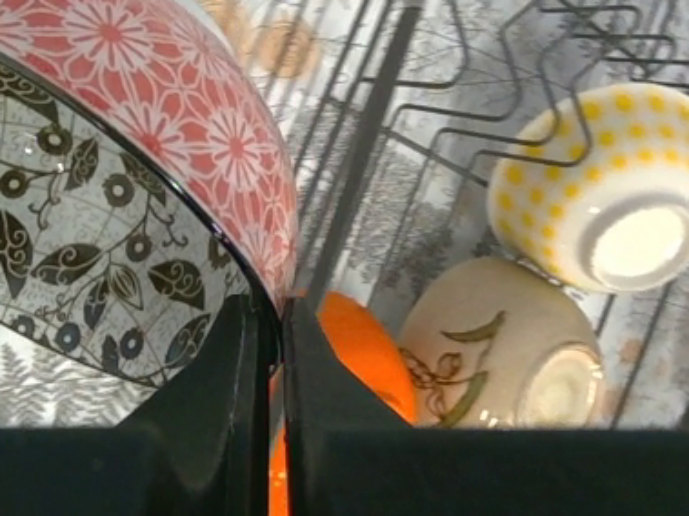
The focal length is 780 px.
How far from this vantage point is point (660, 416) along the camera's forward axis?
2.035 feet

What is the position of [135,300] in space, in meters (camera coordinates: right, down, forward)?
(-0.050, 0.010, 0.183)

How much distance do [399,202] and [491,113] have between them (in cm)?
7.8

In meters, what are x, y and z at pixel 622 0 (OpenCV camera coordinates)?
(0.172, -0.160, 0.487)

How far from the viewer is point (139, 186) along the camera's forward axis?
0.18 m

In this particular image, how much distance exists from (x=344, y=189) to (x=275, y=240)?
27.3 centimetres

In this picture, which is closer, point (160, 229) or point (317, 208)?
point (160, 229)

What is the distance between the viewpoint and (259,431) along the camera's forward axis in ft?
0.27

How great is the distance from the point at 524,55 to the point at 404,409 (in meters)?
0.22

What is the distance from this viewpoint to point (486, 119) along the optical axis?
17.52 inches

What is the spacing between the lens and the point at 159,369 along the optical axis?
0.592 ft

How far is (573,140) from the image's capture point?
376mm

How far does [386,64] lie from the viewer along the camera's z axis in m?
0.40

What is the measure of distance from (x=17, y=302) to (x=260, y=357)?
3.89 inches

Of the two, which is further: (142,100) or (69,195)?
(69,195)

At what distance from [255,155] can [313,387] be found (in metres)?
0.04

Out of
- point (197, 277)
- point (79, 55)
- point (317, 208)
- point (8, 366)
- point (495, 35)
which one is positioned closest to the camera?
point (79, 55)

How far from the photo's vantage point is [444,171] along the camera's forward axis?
437 mm

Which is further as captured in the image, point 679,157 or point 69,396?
point 679,157

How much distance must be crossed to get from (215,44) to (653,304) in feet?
1.69

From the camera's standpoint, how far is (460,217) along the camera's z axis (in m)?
0.45

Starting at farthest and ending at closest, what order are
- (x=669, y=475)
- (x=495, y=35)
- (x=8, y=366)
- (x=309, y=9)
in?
(x=495, y=35) > (x=309, y=9) > (x=8, y=366) > (x=669, y=475)

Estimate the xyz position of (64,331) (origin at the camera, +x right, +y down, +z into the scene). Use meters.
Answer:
(-0.067, 0.018, 0.185)
